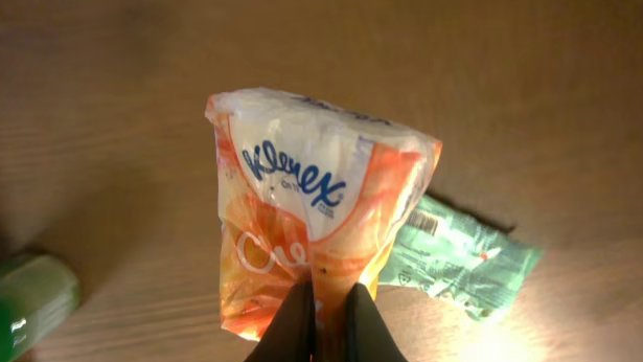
Are the camera and point column 133, row 198 separated by more than 12 centimetres? -> Yes
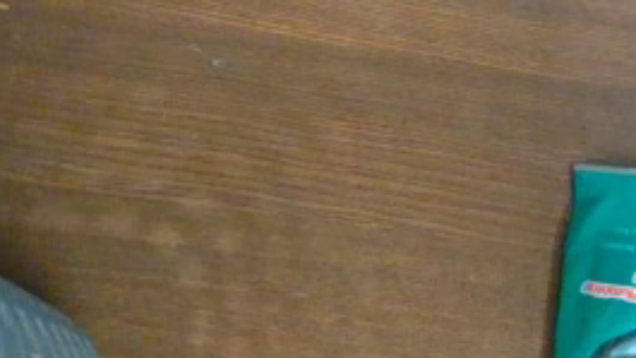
Are the camera and point column 178, row 229 separated by more than 90 centimetres? -> No
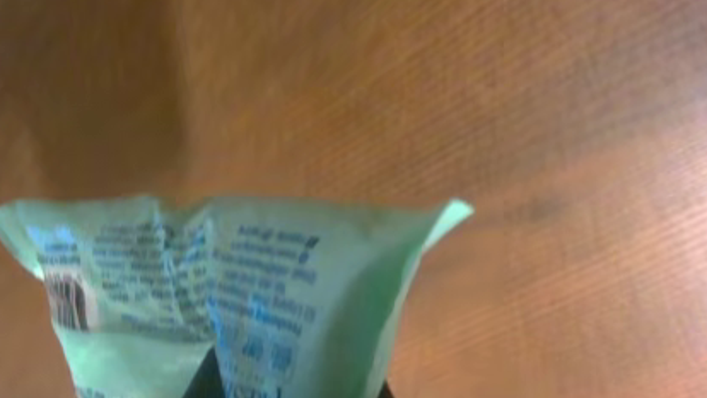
Are the camera and point column 280, row 176 separated by more than 24 centimetres? -> No
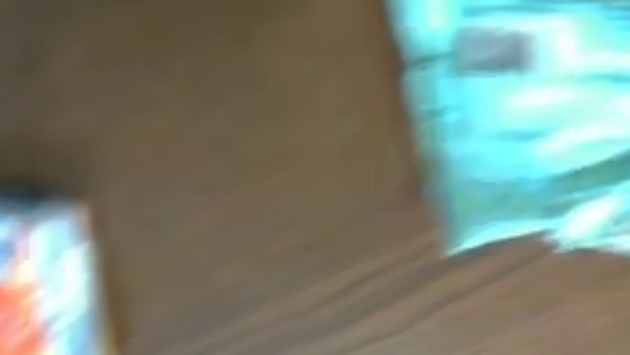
Are the camera and point column 477, row 292 separated by more than 40 centimetres? -> No
